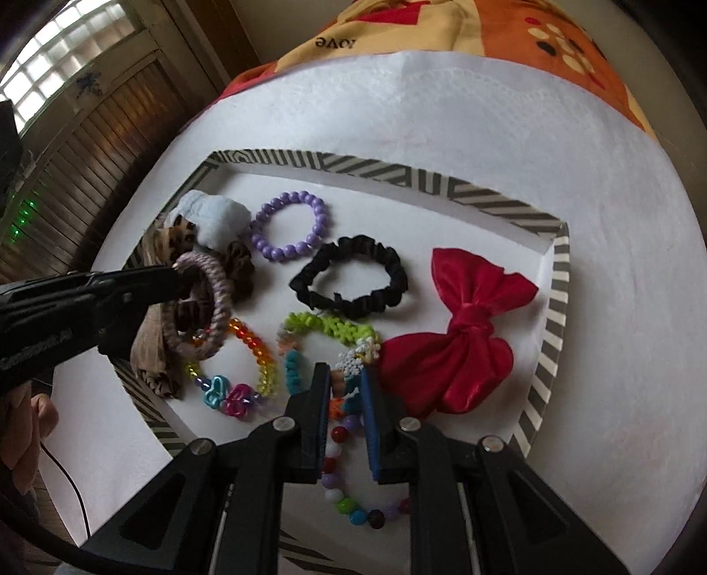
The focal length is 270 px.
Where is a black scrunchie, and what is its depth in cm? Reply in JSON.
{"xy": [366, 246], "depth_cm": 16.7}
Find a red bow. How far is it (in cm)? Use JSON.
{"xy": [447, 372], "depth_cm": 11.3}
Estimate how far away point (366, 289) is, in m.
0.168
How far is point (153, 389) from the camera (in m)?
0.168
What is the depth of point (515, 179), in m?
0.163
